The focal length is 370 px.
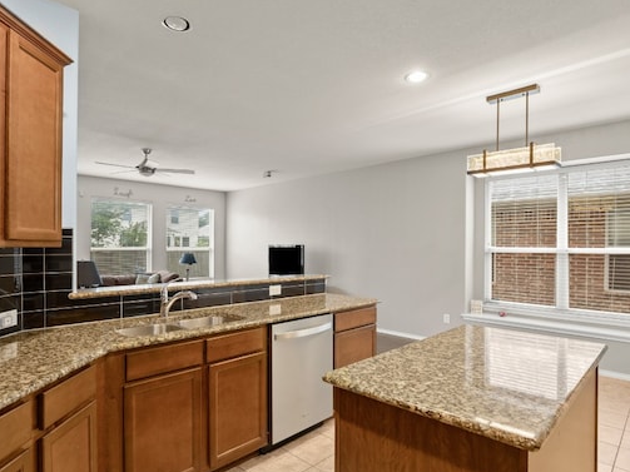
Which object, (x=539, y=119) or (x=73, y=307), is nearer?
(x=73, y=307)

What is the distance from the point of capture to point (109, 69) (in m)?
2.74

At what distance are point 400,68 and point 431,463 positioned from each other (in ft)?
8.29

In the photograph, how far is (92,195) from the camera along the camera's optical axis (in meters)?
6.88

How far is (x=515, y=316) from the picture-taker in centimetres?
476

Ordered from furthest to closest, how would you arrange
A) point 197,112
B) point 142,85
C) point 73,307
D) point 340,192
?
1. point 340,192
2. point 197,112
3. point 142,85
4. point 73,307

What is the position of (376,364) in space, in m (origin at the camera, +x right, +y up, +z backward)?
(0.25, -0.53, -1.53)

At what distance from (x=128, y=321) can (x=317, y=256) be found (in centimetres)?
478

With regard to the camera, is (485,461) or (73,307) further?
(73,307)

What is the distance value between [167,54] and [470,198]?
406 cm

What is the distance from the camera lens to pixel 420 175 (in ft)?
18.0

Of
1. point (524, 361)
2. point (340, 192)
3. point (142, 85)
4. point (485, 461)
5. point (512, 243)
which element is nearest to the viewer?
point (485, 461)

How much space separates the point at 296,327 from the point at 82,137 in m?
3.78

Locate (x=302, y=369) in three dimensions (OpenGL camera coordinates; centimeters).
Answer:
(-9, -95, -260)

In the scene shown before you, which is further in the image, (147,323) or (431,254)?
(431,254)

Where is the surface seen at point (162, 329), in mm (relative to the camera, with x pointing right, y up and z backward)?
(-984, -604, -2324)

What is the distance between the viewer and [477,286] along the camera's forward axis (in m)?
5.08

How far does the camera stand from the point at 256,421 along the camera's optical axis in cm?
233

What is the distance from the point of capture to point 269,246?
7588 millimetres

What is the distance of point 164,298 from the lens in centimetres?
246

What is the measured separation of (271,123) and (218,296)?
2.06m

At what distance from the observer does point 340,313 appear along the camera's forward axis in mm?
2933

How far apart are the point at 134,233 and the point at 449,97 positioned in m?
6.53
